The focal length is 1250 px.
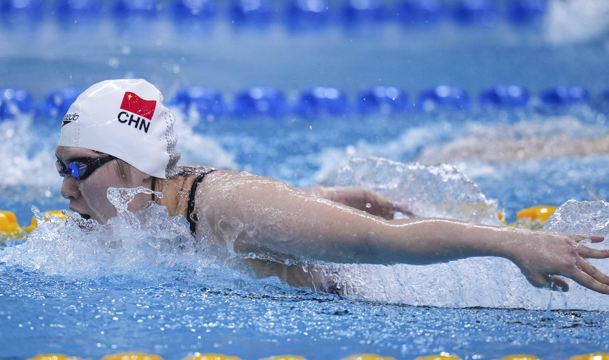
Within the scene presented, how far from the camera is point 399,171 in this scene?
20.5 feet

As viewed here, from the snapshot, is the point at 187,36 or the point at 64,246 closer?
the point at 64,246

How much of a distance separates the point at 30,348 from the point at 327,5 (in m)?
15.3

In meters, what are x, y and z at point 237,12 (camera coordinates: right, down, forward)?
(-0.92, -2.33, 17.27)

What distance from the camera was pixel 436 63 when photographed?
1542cm

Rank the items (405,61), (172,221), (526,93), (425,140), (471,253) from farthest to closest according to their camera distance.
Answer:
(405,61)
(526,93)
(425,140)
(172,221)
(471,253)

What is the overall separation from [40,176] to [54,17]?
9019 mm

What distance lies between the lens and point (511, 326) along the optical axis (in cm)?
367

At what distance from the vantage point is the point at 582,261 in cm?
317

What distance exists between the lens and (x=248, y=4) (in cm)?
1738

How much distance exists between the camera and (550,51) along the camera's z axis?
1656cm

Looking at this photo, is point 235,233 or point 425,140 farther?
point 425,140

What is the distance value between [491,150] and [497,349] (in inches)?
217

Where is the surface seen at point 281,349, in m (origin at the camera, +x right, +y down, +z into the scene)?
(-0.06, 0.46, 3.38)

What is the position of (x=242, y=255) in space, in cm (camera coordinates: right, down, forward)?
(-20, 24, 403)

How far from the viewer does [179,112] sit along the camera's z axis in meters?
10.7

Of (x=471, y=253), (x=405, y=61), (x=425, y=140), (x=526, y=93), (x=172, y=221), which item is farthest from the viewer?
(x=405, y=61)

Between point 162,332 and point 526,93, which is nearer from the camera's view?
point 162,332

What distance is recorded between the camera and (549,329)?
11.9 feet

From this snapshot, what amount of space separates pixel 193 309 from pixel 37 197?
3.56 metres

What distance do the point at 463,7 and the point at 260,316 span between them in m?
14.9

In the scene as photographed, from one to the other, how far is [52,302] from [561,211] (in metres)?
1.78

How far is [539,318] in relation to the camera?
3.76 m
